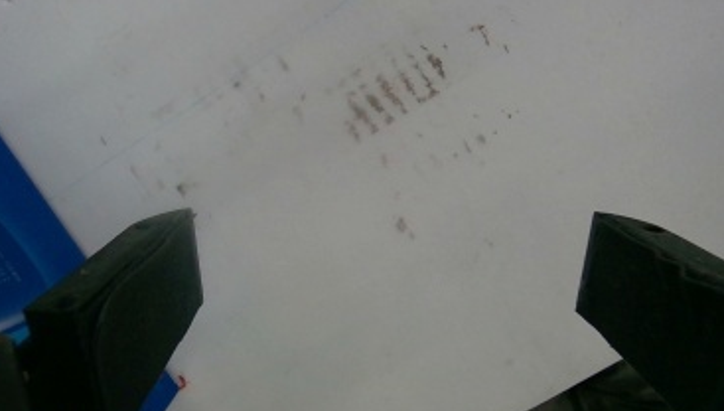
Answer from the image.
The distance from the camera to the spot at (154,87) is twenty-six centimetres.
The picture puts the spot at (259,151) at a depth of twenty-seven centimetres.
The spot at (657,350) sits eight centimetres from the camera.
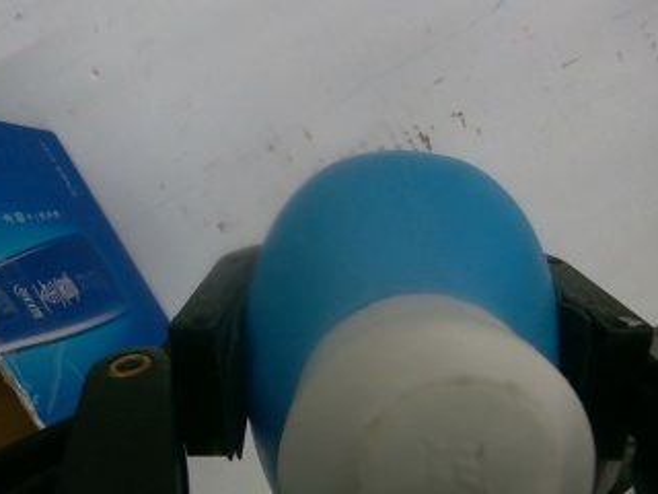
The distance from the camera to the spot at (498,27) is thirty-five centimetres.
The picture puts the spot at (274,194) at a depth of thirty-seven centimetres.
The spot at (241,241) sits thirty-seven centimetres from the camera.
